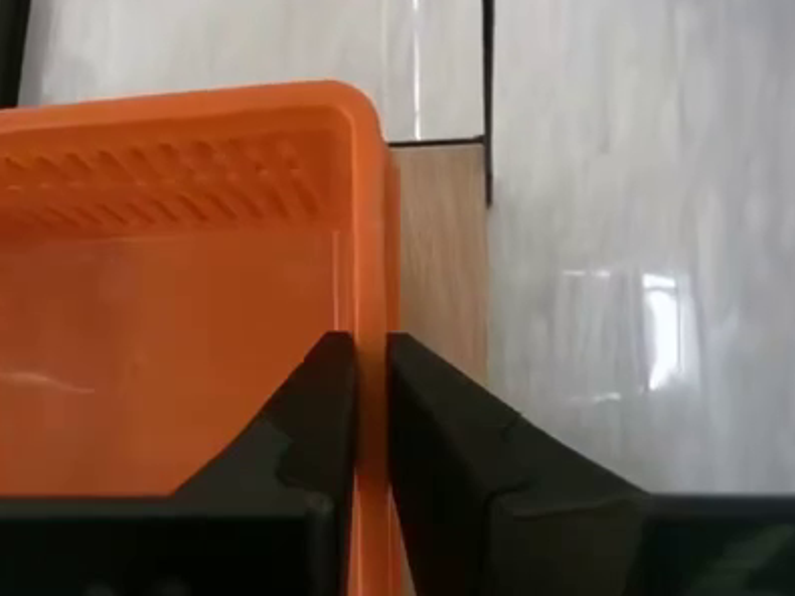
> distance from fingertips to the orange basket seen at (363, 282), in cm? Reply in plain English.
The orange basket seen at (363, 282) is 1.6 centimetres away.
